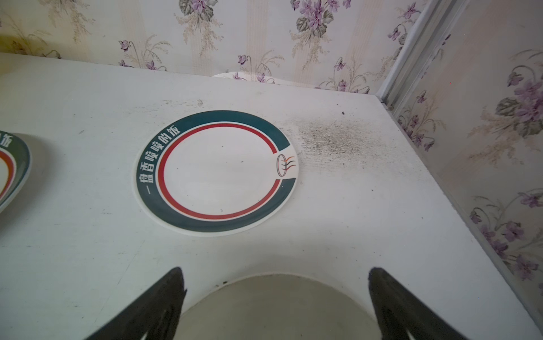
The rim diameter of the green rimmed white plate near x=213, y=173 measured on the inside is 0.17 m.
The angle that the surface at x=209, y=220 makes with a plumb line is 67°.
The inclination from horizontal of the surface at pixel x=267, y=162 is 8°.
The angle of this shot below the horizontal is 48°.
